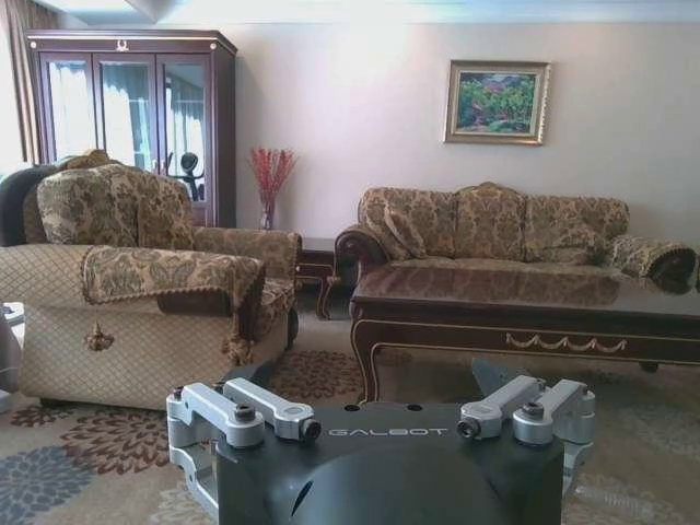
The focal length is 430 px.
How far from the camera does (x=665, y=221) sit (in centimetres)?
351.9

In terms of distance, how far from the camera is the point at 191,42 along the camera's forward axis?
3221 millimetres

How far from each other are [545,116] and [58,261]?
11.429 feet

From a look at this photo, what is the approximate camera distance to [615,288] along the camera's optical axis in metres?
2.062

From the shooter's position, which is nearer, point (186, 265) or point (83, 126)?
point (186, 265)

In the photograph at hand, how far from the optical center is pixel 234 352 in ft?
4.837

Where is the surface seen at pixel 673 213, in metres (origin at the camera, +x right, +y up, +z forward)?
(2.636, 0.449, 3.504)

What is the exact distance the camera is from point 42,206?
1.566 metres

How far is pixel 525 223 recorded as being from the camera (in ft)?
11.010

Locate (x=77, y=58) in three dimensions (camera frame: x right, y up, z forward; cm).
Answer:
(-216.2, 165.6, 336.6)

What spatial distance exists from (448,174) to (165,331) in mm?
2750

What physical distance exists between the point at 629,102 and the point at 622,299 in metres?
2.409

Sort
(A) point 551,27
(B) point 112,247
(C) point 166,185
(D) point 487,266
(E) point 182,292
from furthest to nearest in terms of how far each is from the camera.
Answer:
1. (A) point 551,27
2. (D) point 487,266
3. (C) point 166,185
4. (B) point 112,247
5. (E) point 182,292

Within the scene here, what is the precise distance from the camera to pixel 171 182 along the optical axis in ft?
7.471

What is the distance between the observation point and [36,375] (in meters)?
1.681

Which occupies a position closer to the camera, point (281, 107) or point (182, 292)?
point (182, 292)

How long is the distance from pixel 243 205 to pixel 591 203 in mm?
2857

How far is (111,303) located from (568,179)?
3.453 m

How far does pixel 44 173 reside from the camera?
1621mm

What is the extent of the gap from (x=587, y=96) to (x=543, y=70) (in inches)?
16.57

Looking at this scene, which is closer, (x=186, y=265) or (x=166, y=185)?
(x=186, y=265)

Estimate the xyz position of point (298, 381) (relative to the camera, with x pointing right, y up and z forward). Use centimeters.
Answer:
(-26.2, -55.0, 210.6)

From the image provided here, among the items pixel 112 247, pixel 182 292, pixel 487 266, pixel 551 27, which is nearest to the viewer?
pixel 182 292
